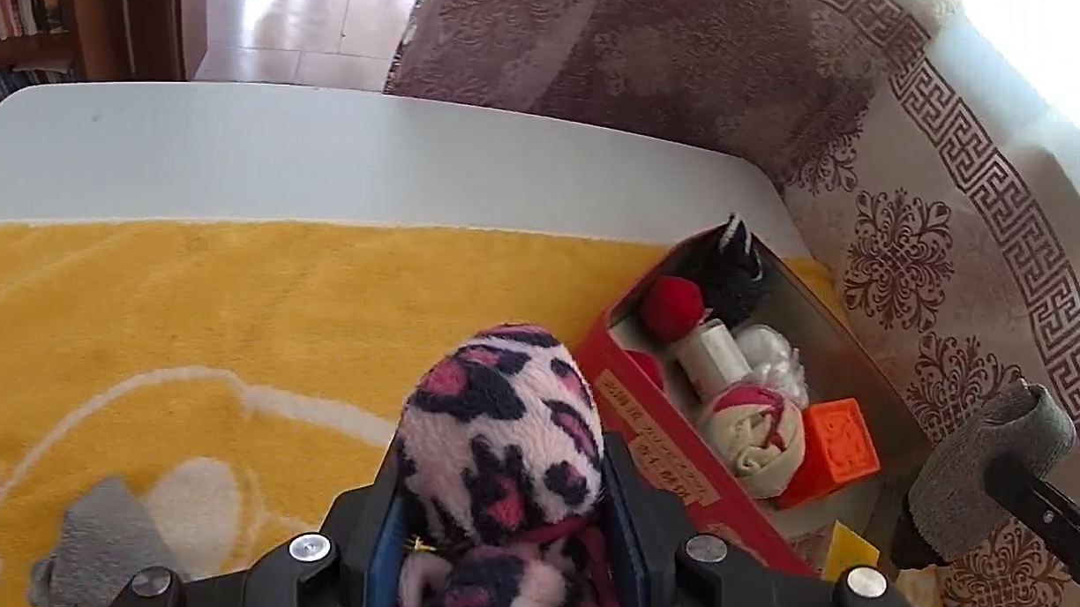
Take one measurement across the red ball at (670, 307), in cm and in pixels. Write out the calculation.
Actual size ≈ 4.3 cm
Edge pixels: (648, 331), (695, 283)
Size in pixels = √((695 - 648)² + (331 - 283)²) = 67 px
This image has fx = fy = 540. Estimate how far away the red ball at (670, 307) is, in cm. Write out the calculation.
Depth = focal length · actual size / size in pixels = 540 · 4.3 / 67 = 34.7 cm
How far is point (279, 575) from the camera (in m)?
0.070
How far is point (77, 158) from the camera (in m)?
0.293
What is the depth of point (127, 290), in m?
0.254
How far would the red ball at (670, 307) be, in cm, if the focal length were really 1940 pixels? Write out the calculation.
Depth = focal length · actual size / size in pixels = 1940 · 4.3 / 67 = 124.5 cm
